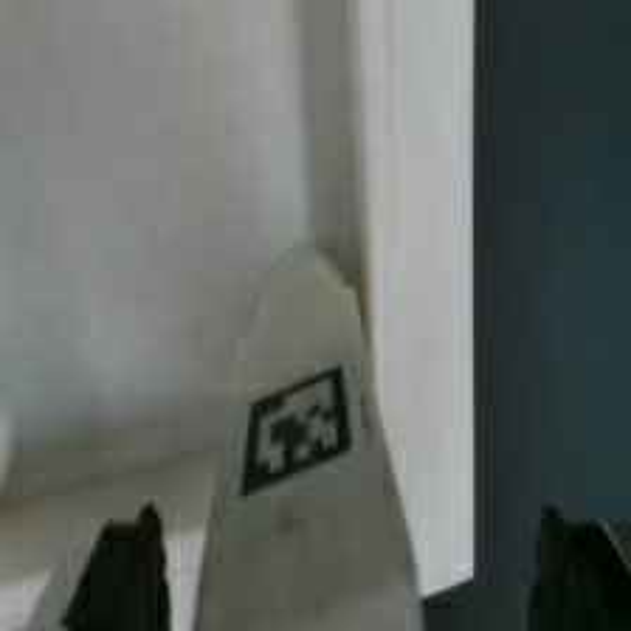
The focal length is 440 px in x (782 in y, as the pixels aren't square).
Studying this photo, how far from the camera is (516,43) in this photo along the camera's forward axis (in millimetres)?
137

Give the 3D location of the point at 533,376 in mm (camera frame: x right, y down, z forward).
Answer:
(77, 13, 160)

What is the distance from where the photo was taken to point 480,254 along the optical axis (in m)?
0.150

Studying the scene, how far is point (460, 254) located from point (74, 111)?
0.112m

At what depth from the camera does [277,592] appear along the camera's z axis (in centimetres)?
6.5

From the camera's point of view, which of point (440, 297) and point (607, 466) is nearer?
point (440, 297)

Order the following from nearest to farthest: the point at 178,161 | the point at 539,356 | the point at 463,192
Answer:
the point at 463,192 → the point at 178,161 → the point at 539,356

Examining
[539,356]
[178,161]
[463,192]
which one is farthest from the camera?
[539,356]

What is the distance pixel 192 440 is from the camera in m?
0.152

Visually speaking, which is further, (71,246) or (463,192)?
(71,246)

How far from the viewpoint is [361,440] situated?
0.080 metres

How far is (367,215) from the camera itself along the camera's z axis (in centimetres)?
11.7

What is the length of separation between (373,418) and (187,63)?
0.085 m

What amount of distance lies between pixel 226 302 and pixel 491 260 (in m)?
0.089

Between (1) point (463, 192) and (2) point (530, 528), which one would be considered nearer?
(1) point (463, 192)

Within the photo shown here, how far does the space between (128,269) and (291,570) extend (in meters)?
0.097

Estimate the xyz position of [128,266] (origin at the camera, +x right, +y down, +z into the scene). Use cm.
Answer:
(-6.0, -0.8, 14.0)

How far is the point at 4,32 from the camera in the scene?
0.125m

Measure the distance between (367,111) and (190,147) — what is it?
5.7 cm

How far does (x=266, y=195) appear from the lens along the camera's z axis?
0.139 metres

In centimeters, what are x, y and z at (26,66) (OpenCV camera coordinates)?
(-8.4, -3.9, 12.7)

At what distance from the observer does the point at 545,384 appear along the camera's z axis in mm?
161

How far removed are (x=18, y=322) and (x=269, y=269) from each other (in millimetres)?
79
